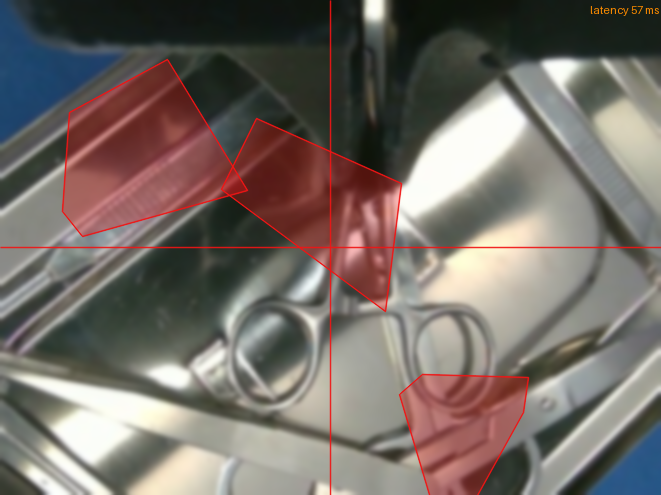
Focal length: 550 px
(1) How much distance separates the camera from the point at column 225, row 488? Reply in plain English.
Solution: Close to 13.7 cm.
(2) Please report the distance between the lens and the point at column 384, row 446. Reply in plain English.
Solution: I'd say 14.0 cm.
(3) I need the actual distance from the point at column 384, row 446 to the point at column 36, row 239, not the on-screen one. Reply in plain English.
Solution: About 10.2 cm, straight-line.
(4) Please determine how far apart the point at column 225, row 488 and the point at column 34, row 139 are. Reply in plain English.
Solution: Roughly 10.0 cm in a straight line.
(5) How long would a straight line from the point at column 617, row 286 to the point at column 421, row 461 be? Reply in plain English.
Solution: Estimated: 7.6 cm.
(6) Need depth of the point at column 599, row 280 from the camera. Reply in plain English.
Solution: It's about 15.6 cm away.
